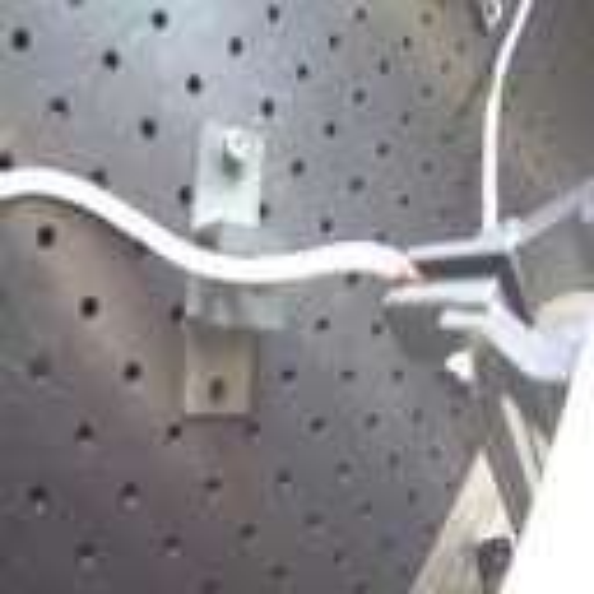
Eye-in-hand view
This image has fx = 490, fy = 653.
**Which of the small upright metal fixture located at (x=229, y=285) or the surface at (x=447, y=150) is the shorter distance from the camera? Answer in a sentence.**
Pretty sure it's the small upright metal fixture located at (x=229, y=285).

**Say the depth of the surface at (x=392, y=378). Tell me briefly.**
24.8cm or so.

**Estimate the camera's range to the surface at (x=220, y=127). Answer in a sentence.**
It's roughly 18.6cm from the lens.

**Please tell me the depth of the surface at (x=252, y=299) as seen from the camera. Tell me briefly.**
Approximately 16.7cm.

**From where the camera stands, is the surface at (x=429, y=540) or the surface at (x=257, y=271) closer? Answer in a sentence.**
It's the surface at (x=257, y=271).

